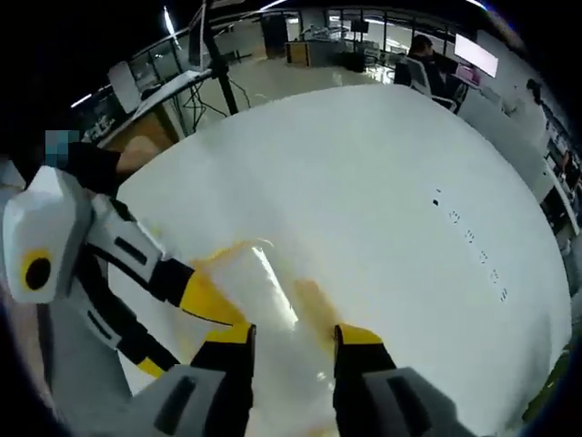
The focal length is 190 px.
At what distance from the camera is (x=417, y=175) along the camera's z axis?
0.907ft

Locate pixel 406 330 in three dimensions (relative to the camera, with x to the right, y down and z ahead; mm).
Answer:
(128, 110, 168)

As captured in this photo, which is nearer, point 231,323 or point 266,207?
point 231,323

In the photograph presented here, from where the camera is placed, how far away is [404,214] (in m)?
0.24

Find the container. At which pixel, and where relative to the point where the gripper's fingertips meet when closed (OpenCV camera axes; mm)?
(263, 300), offset (-44, 21, 77)

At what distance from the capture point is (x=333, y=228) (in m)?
0.24

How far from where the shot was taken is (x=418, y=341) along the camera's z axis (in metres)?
0.16

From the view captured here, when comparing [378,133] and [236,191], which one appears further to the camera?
[378,133]

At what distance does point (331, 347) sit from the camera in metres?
0.17

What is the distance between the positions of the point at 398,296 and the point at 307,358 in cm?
12.3

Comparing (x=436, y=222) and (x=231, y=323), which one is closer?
(x=231, y=323)

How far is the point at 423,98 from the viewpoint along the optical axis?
1.656ft

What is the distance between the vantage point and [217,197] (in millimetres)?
287

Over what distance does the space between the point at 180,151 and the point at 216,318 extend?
450 mm

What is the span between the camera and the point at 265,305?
0.663 feet

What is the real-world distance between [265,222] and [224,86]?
0.64 metres

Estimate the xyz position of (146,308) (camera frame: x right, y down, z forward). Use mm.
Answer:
(-214, 110, 206)

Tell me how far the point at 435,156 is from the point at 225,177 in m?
0.43
